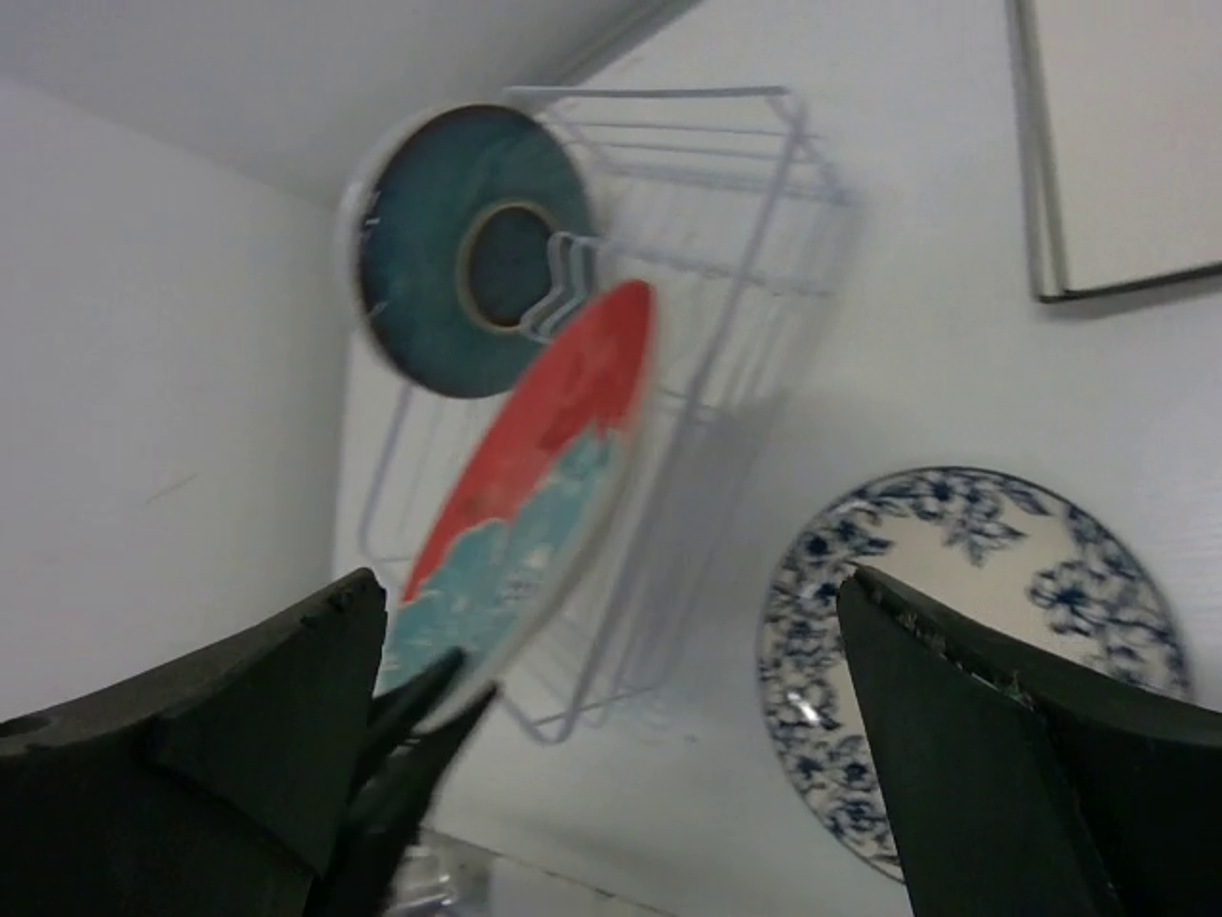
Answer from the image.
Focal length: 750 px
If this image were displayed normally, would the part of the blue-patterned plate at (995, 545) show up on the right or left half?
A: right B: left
A
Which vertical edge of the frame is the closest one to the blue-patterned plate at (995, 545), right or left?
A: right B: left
A
